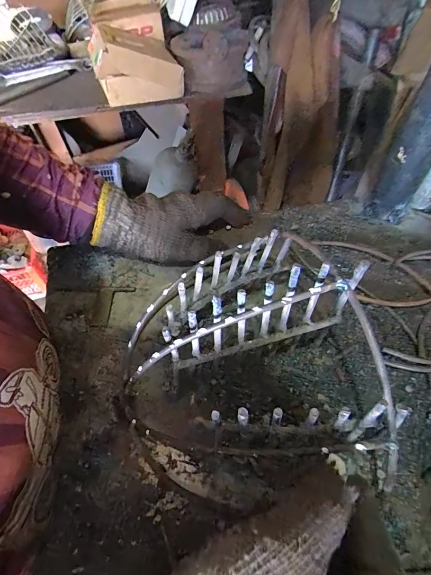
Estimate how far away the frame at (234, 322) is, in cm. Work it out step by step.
Opposite edges: (144, 313), (407, 415)
True span ~ 22.0 cm
Span in pixels = sqrt((407 - 144)**2 + (415 - 313)**2) = 282 px
Focal length ~ 330 px
Distance from the camera = focal length * true span / span in pixels = 330 * 22.0 / 282 = 25.7 cm
